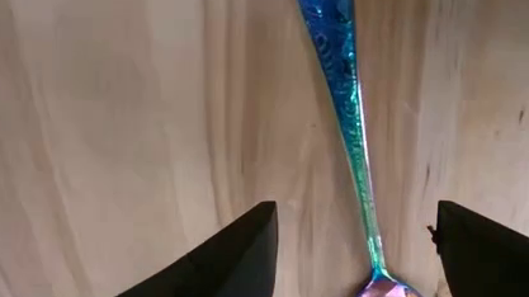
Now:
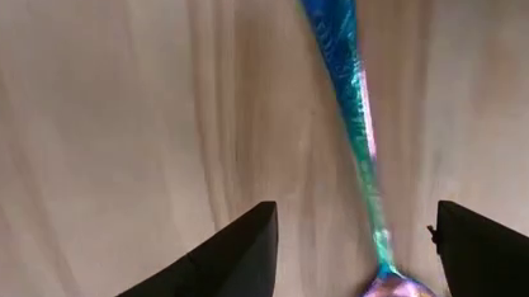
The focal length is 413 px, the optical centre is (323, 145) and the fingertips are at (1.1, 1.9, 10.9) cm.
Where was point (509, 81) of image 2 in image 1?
[495, 99]
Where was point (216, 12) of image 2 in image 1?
[228, 13]
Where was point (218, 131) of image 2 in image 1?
[225, 135]
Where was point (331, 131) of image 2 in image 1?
[330, 142]
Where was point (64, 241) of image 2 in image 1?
[77, 238]
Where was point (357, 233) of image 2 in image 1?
[352, 236]
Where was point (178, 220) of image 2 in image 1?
[183, 219]
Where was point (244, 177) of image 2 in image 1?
[247, 178]
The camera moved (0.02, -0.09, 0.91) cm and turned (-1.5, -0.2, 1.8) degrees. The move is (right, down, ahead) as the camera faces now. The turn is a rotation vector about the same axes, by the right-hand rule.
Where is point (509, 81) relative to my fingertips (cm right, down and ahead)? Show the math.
Same point in image 1: (495, 99)
Lens distortion: small
Without the rotation = (495, 99) rotated by (1.5, 0.2, -1.8) degrees = (496, 83)
Parallax in x = 496 - 509 = -13 px
Pixels from centre = 496 - 323 = 173 px
Depth = (focal length * move right - pixels from centre * move ahead) / parallax = (413 * 0.02 - 173 * 0.91) / (-13) = (8.26 - 157.43) / (-13) = -149.17 / (-13) = 11.5 cm
Right of the camera = (x - centre x) * depth / focal length = (509 - 323) * 11.5 / 413 = 5.2 cm
Down from the camera = (y - centre y) * depth / focal length = (81 - 145) * 11.5 / 413 = -1.8 cm
Offset = (right, down, depth) - fingertips = (5.2, -1.8, 11.5) - (1.1, 1.9, 10.9) = (4.1, -3.7, 0.6) cm
Between the fingers? no
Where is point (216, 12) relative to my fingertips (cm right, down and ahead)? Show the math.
Same point in image 1: (228, 13)
Lens distortion: small
Without the rotation = (228, 13) rotated by (1.5, 0.2, -1.8) degrees = (224, 4)
Parallax in x = 224 - 216 = 8 px, too small to triangulate
Depth ≈ 10.0 cm
Right of the camera = (x - centre x) * depth / focal length = (216 - 323) * 10.0 / 413 = -2.6 cm
Down from the camera = (y - centre y) * depth / focal length = (12 - 145) * 10.0 / 413 = -3.2 cm
Offset = (right, down, depth) - fingertips = (-2.6, -3.2, 10.0) - (1.1, 1.9, 10.9) = (-3.7, -5.1, -0.9) cm
Between the fingers? no
